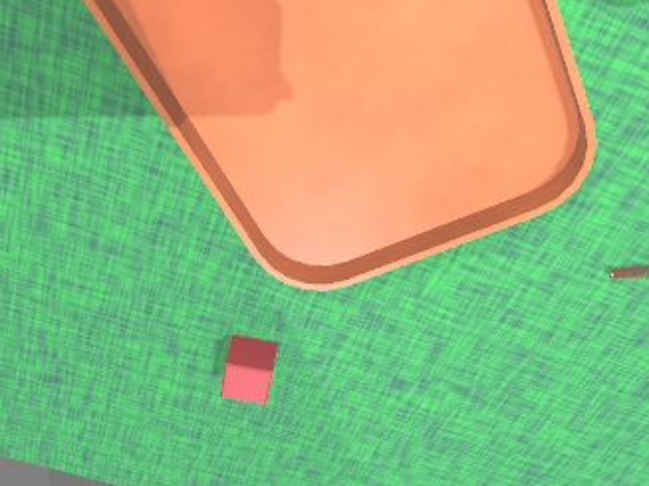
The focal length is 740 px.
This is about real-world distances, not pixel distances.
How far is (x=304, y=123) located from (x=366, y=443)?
237mm

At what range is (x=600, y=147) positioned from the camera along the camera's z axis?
371mm

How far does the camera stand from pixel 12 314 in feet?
1.489

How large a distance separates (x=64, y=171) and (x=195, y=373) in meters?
0.152

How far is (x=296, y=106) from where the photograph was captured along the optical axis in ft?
1.201

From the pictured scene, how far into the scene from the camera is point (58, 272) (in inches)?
17.10

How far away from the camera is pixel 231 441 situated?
506 mm

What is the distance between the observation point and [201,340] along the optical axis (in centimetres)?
45.7

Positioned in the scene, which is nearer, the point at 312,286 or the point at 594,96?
the point at 594,96

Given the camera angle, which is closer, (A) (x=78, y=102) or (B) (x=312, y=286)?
(A) (x=78, y=102)

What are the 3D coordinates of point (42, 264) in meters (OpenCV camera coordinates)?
(-0.162, 0.013, 0.432)

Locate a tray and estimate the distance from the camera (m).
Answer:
[342,68], 0.354 m

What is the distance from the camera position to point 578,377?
45.6 cm

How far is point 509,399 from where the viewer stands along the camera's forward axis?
0.470m

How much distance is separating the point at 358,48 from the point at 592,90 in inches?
4.50

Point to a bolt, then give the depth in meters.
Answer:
(640,272), 0.402 meters

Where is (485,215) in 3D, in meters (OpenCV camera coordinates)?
(0.084, -0.014, 0.386)

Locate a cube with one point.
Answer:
[249,369]

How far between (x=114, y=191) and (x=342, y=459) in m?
0.243
